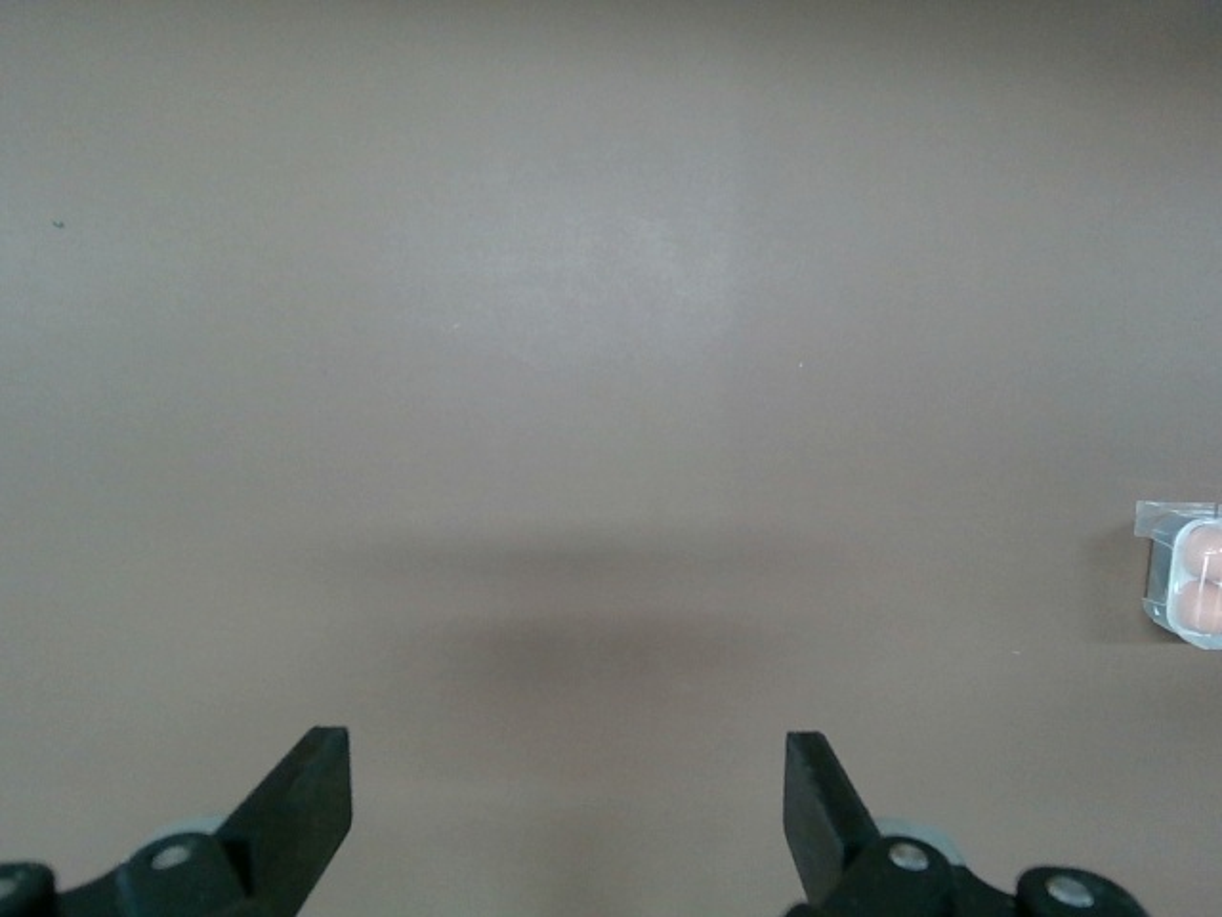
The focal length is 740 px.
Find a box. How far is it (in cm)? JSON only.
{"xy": [1188, 570], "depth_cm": 58.4}
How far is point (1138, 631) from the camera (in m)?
0.62
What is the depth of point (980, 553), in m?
0.61
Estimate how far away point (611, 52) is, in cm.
56.1
